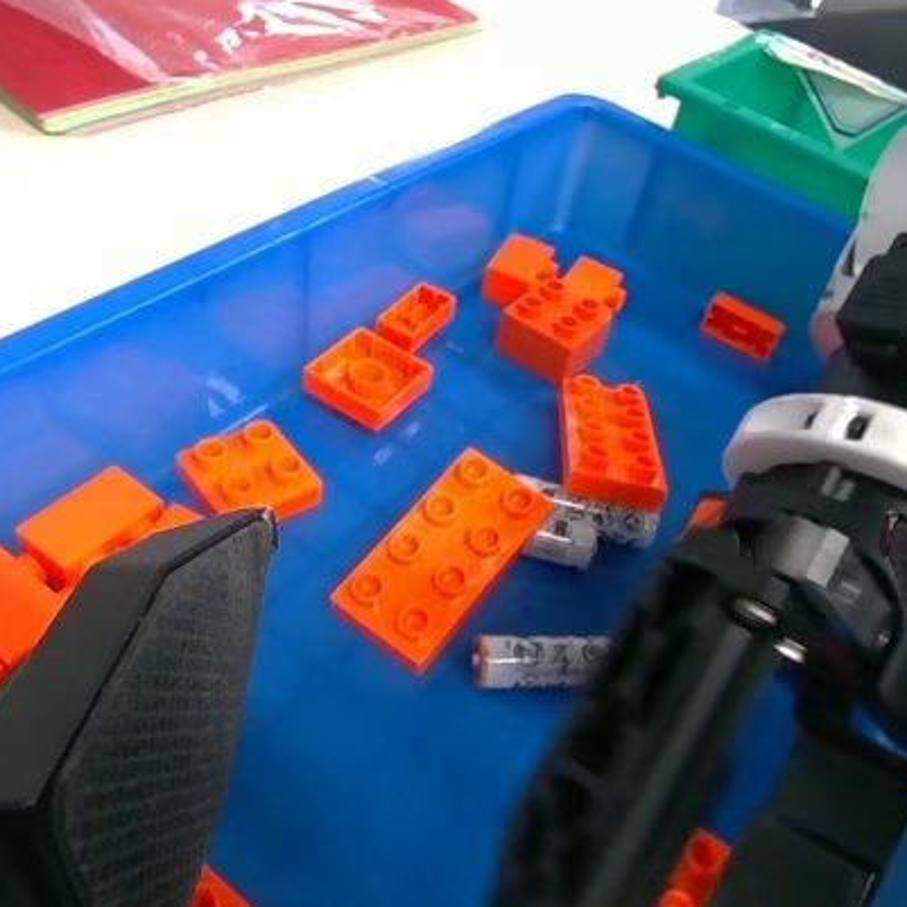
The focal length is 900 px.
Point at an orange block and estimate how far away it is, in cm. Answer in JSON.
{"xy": [478, 516], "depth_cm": 24.6}
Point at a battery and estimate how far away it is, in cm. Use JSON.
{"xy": [507, 659], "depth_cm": 22.0}
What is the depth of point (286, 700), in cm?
21.5
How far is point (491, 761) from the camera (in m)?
0.22
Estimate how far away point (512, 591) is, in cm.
25.3
